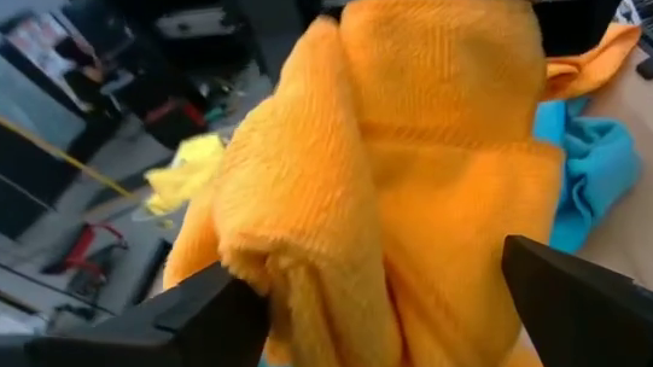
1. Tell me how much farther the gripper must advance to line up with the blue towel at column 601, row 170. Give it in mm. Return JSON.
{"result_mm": 187}
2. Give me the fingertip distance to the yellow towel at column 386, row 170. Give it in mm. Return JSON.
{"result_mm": 25}
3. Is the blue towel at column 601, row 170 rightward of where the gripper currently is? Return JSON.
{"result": true}
